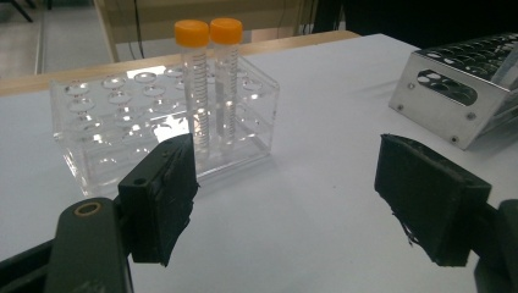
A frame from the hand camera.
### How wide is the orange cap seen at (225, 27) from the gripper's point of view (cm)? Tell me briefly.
Probably around 2cm.

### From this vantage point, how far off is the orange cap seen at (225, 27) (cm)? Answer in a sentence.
It's roughly 17cm from the lens.

